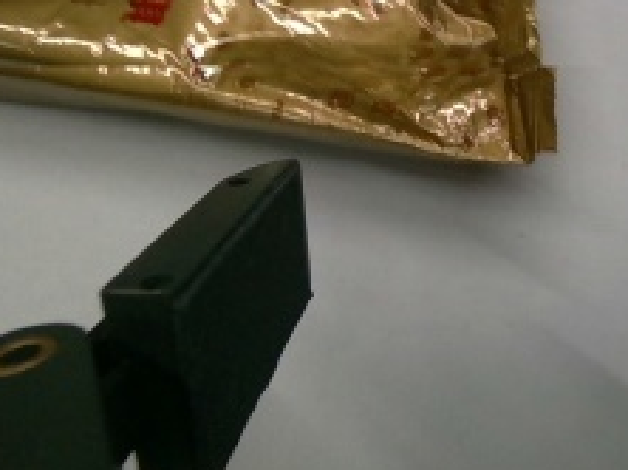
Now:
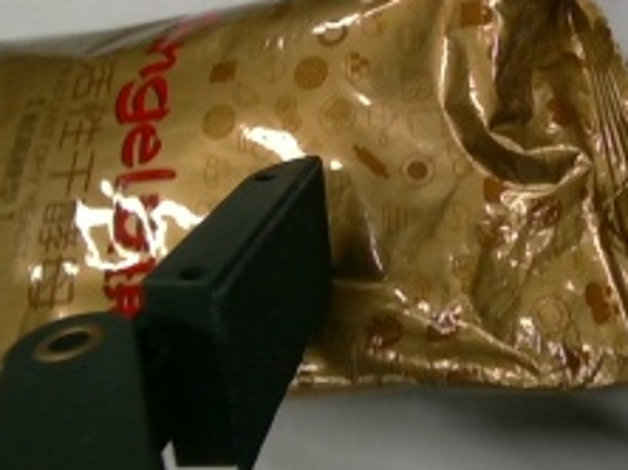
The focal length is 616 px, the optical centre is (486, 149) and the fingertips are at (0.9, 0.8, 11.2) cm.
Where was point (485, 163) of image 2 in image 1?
[428, 18]
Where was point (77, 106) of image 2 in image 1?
out of view
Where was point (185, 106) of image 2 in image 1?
out of view
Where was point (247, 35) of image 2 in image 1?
out of view
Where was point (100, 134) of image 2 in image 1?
out of view
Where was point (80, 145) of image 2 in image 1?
out of view
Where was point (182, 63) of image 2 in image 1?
out of view
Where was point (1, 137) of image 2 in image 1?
out of view
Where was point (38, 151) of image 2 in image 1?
out of view
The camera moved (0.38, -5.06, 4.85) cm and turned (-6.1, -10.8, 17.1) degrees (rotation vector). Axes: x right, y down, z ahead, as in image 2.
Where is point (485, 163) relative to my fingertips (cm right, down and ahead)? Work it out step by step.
Match in image 1: (428, 18)
Lens distortion: small
Corrected for the turn = (428, 18) rotated by (6.1, 10.8, -17.1) degrees = (496, -44)
Disparity in y = -44 - 163 = -207 px
Pixels from centre = -44 - 149 = -193 px
Depth = (focal length * move down - pixels from centre * move ahead) / disparity = (616 * (-5.06) - (-193) * 4.85) / (-207) = (-3116.96 - (-936.05)) / (-207) = -2180.91 / (-207) = 10.5 cm
Right of the camera = (x - centre x) * depth / focal length = (485 - 486) * 10.5 / 616 = 0.0 cm
Down from the camera = (y - centre y) * depth / focal length = (163 - 149) * 10.5 / 616 = 0.2 cm
Offset = (right, down, depth) - fingertips = (0.0, 0.2, 10.5) - (0.9, 0.8, 11.2) = (-0.9, -0.6, -0.7) cm
Would closing now pinch that exact spot? yes
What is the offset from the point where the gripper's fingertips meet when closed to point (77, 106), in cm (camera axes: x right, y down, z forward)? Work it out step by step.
Match in image 1: out of view, so can't triangulate
Estimated depth ~ 12.5 cm
Right of the camera = (x - centre x) * depth / focal length = (77 - 486) * 12.5 / 616 = -8.3 cm
Down from the camera = (y - centre y) * depth / focal length = (106 - 149) * 12.5 / 616 = -0.9 cm
Offset = (right, down, depth) - fingertips = (-8.3, -0.9, 12.5) - (0.9, 0.8, 11.2) = (-9.2, -1.7, 1.3) cm
Would closing now pinch that exact spot? no
